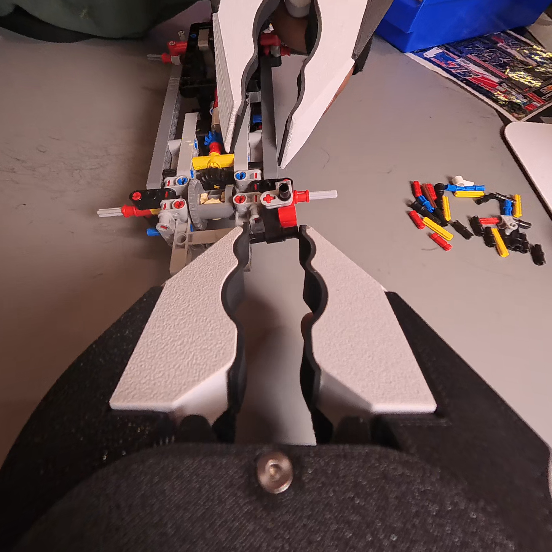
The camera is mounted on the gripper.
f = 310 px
I'm wondering how far point (248, 140) is from point (439, 424).
a: 0.163m b: 0.282m c: 0.842m d: 0.487m
Answer: a: 0.163m
Need depth of point (248, 140) from the camera.
a: 0.081m b: 0.174m
Answer: b: 0.174m
How much distance separates the camera from point (242, 474)?
a: 0.051m b: 0.027m
Answer: a: 0.051m
